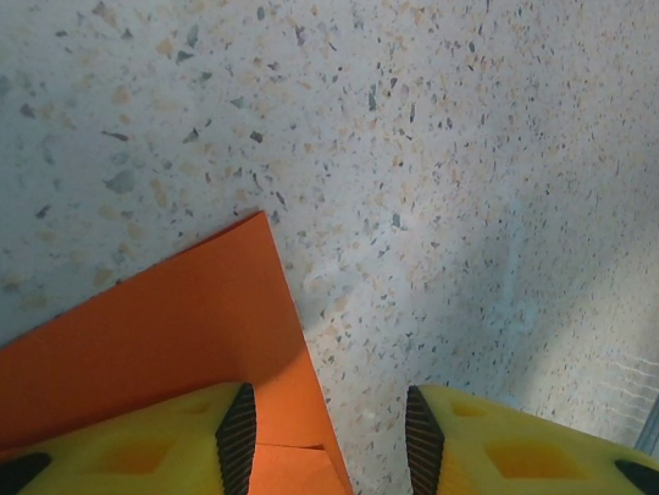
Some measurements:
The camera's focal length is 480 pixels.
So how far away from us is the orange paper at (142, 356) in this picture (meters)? ~0.080 m.
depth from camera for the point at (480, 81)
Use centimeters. ~14.5 cm.
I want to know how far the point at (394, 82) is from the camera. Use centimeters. ~11.7 cm.
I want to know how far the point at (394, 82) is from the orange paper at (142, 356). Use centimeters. ~8.5 cm.
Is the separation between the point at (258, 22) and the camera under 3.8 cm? No.
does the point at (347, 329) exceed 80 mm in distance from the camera Yes.
